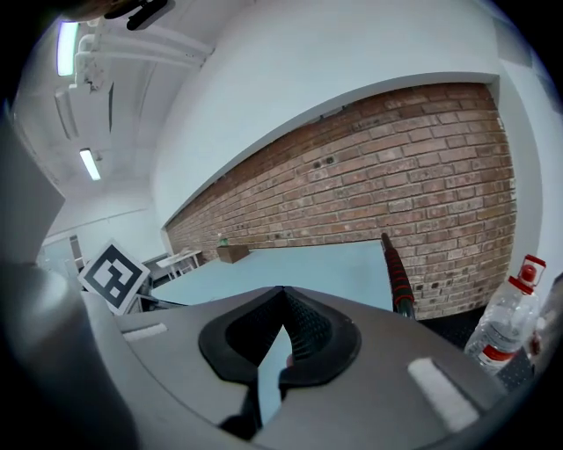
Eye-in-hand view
When the surface at (324, 204) and the surface at (346, 154) are compared by camera distance, the farther is the surface at (324, 204).
From the viewpoint of this photo, the surface at (182, 265) is 153.8 cm away.
The camera is separated from the surface at (258, 319) by 7.5 cm.
The camera sees the surface at (181, 184) at a depth of 134.9 cm.
Going straight from the surface at (182, 265) to the surface at (324, 204) covers 196.1 cm.
From the lens, the surface at (202, 289) is about 56.4 cm away.
The surface at (381, 123) lies at roughly 43.5 cm from the camera.
